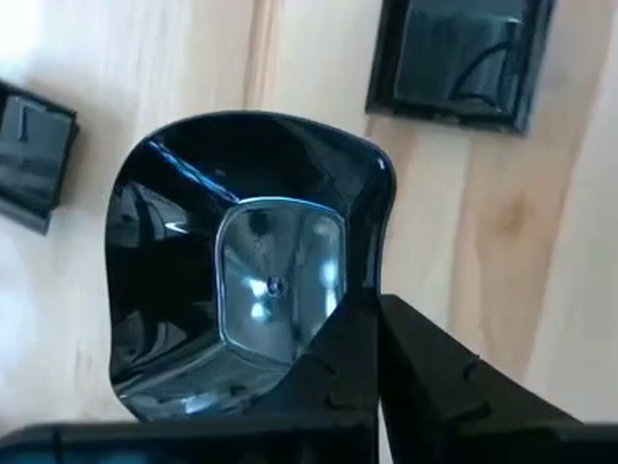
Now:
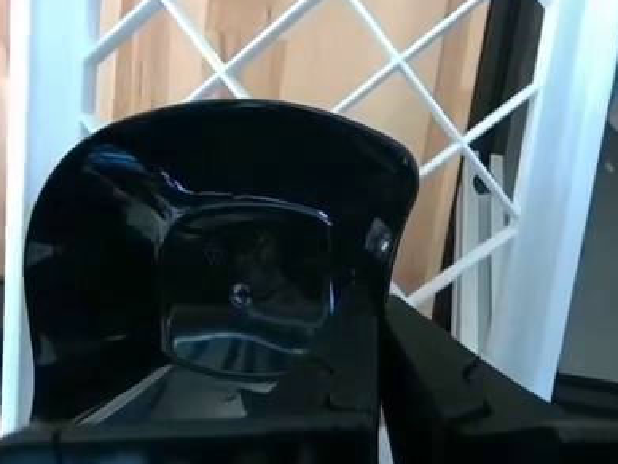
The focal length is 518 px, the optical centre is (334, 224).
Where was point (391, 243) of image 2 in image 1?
moved
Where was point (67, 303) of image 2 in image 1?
moved
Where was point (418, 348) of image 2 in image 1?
on the gripper
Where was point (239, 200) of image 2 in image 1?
moved
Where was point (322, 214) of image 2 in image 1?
moved
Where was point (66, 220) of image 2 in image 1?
moved
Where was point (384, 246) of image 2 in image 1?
moved
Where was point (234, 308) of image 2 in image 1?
moved
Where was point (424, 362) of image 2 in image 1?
on the gripper
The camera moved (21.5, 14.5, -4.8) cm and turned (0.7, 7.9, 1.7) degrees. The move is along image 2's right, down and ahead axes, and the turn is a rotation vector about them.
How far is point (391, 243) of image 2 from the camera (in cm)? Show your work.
Match in image 1: it moved, so can't triangulate
Estimated depth ≈ 11.4 cm
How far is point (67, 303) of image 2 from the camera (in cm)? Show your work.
Match in image 1: it moved, so can't triangulate
Estimated depth ≈ 11.8 cm
